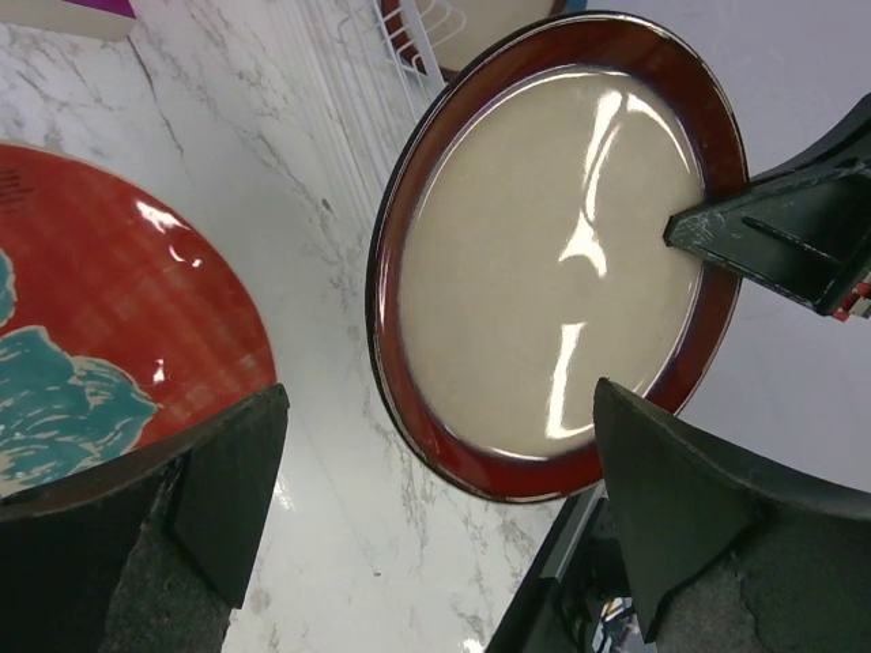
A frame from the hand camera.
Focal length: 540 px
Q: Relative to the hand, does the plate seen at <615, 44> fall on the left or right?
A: right
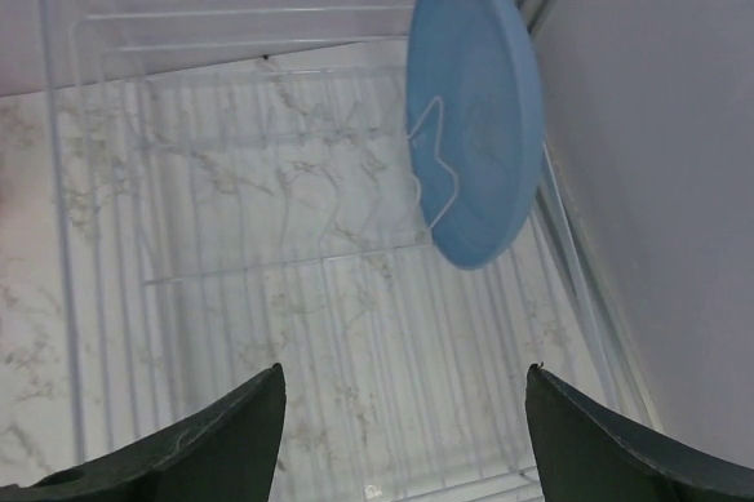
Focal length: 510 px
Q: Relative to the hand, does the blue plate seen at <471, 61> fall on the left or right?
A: right
